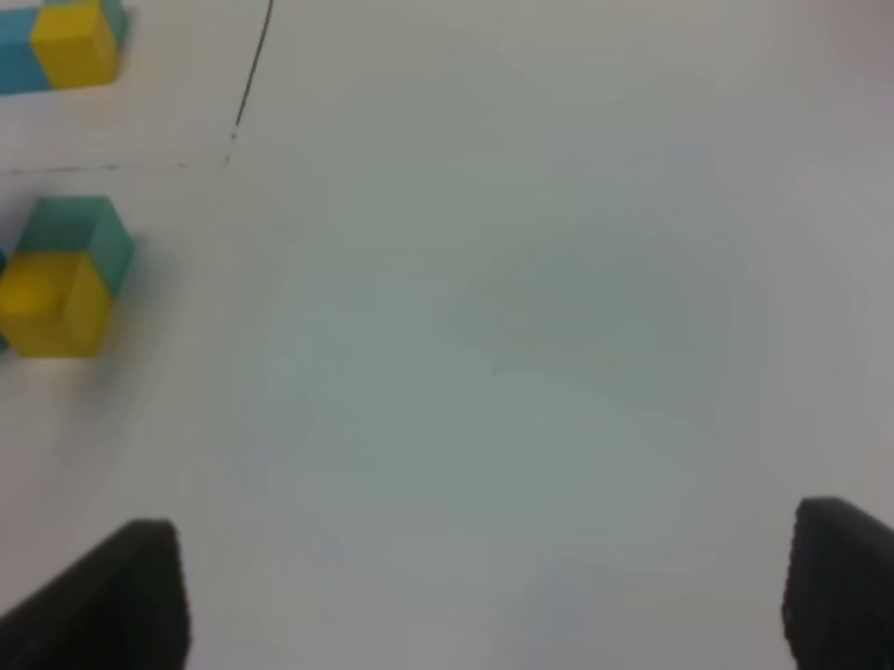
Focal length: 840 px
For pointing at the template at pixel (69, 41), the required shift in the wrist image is up.
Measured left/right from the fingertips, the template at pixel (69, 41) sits 203 mm to the left.
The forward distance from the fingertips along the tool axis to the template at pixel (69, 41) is 383 mm.
